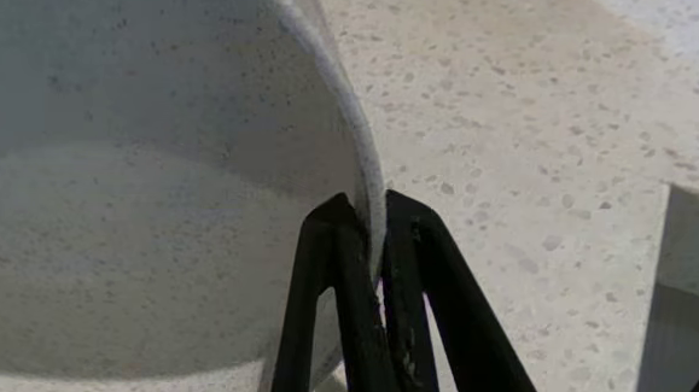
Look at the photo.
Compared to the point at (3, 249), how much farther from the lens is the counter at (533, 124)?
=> 6.6 cm
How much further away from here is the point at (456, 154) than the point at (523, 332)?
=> 4.1 cm
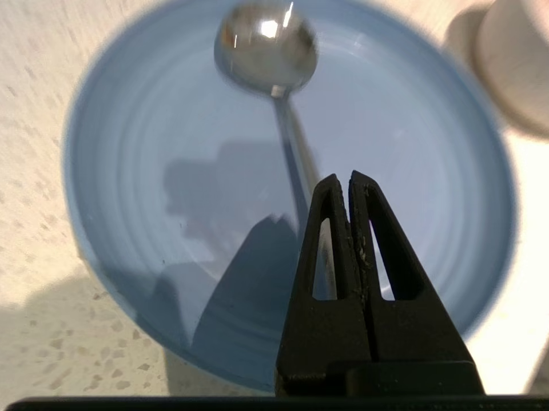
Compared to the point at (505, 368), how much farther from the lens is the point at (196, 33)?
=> 2.8 cm
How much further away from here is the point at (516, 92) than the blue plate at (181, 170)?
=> 3.1 cm
